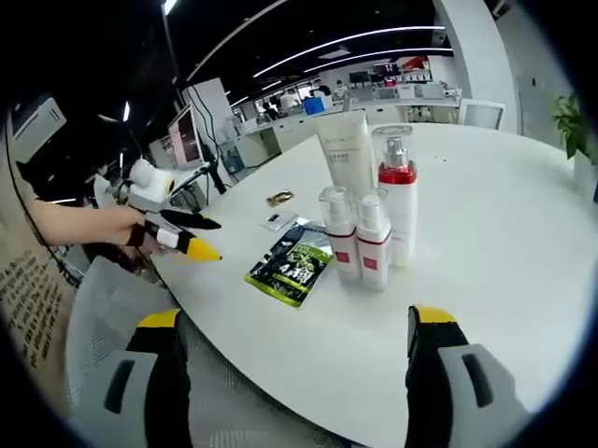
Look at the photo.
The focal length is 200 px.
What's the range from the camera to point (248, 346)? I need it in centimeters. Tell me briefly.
Somewhere near 20.1cm.
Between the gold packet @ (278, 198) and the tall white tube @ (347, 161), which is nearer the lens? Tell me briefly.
That would be the tall white tube.
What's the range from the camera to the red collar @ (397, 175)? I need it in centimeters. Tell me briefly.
It's 16.1cm away.
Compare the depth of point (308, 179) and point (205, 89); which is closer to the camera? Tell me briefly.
Point (308, 179), I think.
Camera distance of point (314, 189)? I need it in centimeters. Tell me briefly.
Point (314, 189) sits about 48.5cm away.
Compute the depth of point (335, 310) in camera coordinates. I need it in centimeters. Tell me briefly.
Maybe 21.1cm.
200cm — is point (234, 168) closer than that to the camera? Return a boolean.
false
